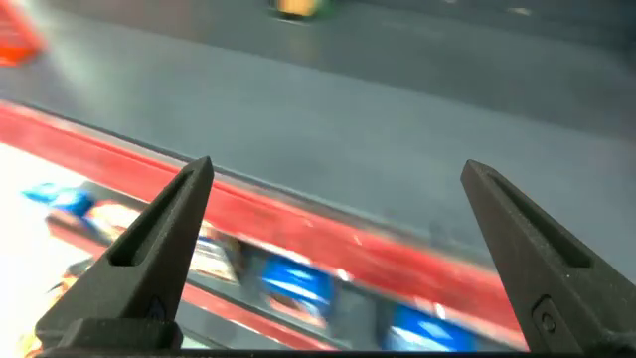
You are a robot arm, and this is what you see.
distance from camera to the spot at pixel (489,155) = 22 centimetres
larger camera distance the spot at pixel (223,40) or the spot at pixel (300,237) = The spot at pixel (223,40)
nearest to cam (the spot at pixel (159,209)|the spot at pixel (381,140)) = The spot at pixel (159,209)
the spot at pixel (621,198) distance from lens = 20 centimetres
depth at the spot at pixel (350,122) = 24 centimetres
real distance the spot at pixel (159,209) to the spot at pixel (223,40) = 26 centimetres
